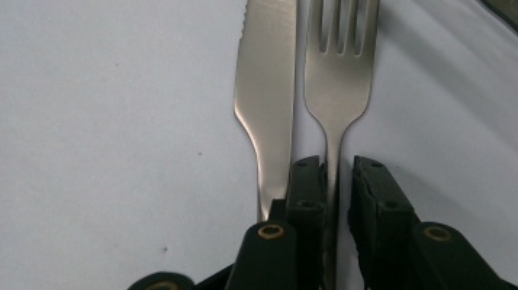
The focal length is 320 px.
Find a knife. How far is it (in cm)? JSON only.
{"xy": [267, 45], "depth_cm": 11.1}
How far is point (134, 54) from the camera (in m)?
0.112
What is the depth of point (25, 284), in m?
0.111
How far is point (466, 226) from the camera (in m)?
0.107
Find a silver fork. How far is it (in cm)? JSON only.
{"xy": [337, 67], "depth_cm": 10.9}
